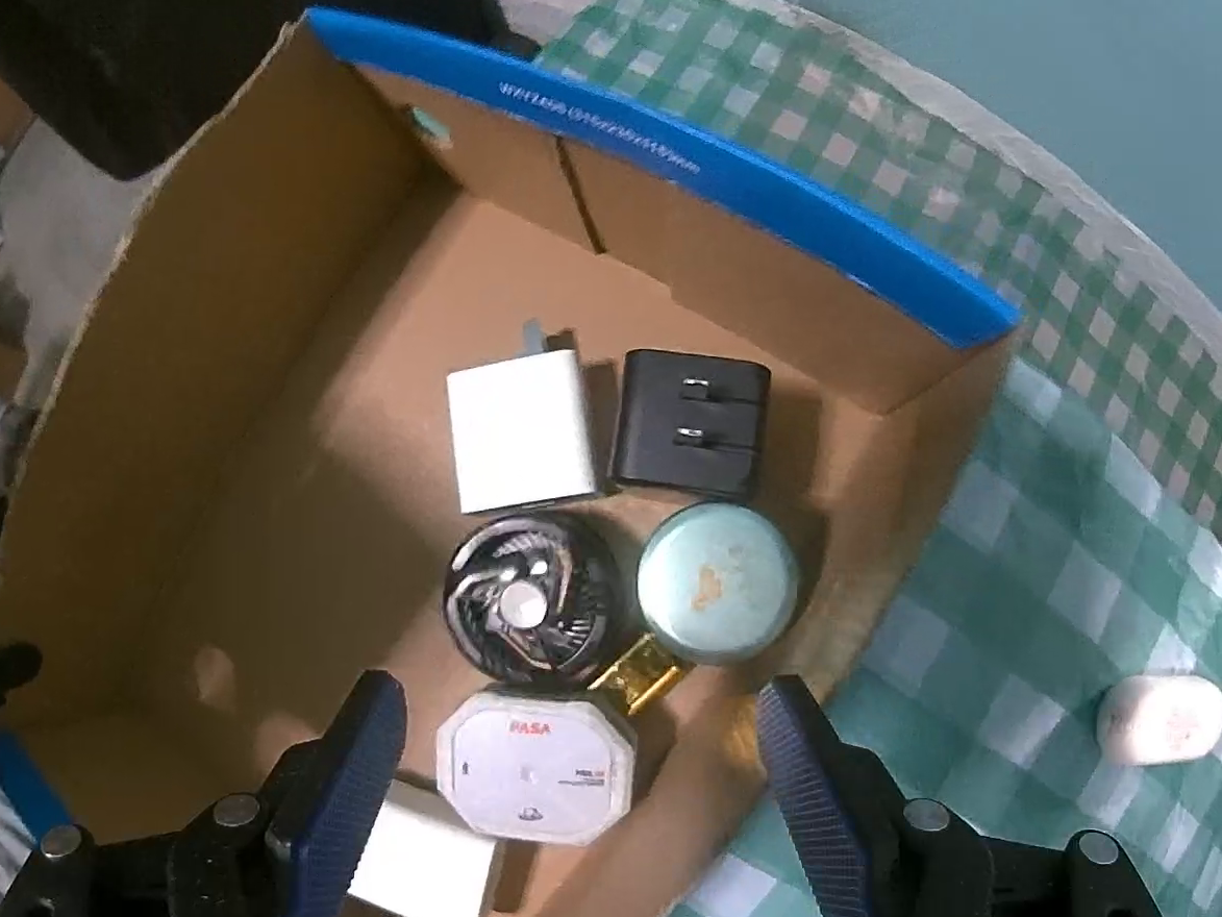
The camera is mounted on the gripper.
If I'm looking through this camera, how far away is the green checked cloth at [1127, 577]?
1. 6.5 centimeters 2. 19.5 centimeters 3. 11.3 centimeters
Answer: 2
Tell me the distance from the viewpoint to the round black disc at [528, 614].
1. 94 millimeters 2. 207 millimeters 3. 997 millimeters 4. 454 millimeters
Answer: 2
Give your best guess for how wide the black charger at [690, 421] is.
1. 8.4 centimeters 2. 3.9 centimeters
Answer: 2
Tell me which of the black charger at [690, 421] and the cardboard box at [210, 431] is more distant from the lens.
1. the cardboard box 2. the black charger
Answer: 1
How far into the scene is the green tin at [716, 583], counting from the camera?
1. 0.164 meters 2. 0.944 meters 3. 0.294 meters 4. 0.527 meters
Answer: 1
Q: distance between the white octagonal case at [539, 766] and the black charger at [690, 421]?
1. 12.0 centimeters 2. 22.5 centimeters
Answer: 1
